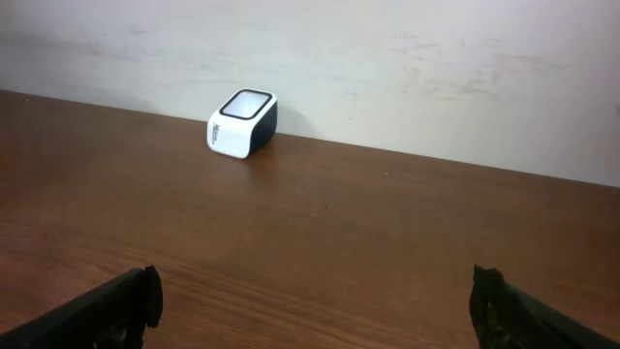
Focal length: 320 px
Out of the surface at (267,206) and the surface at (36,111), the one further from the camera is the surface at (36,111).
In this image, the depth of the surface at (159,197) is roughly 431mm.
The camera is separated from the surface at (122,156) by 527mm.
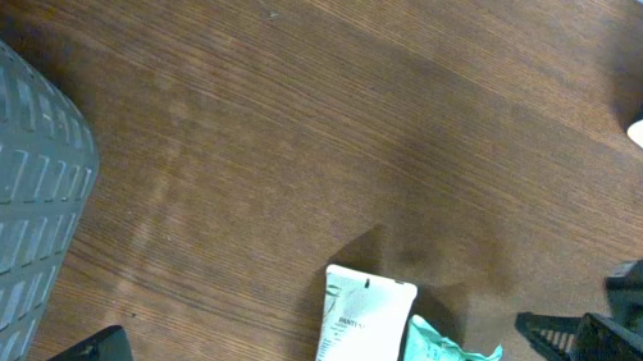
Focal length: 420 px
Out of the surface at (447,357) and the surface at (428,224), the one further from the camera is the surface at (428,224).
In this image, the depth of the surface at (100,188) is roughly 332mm.
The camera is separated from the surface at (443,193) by 365mm.
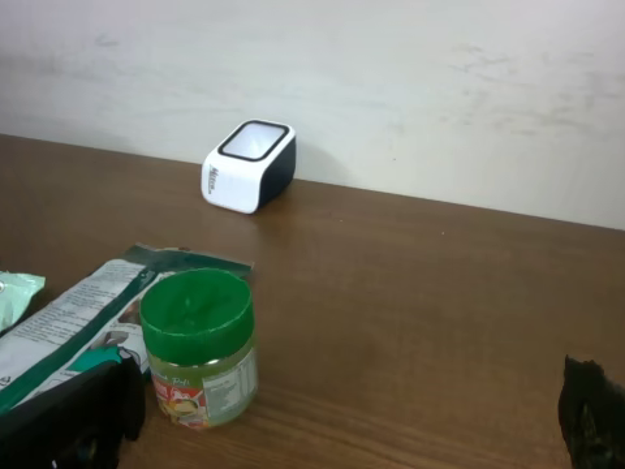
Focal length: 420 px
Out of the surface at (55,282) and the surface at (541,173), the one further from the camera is the surface at (541,173).
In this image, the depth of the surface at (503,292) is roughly 420mm.
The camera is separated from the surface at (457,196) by 605mm.
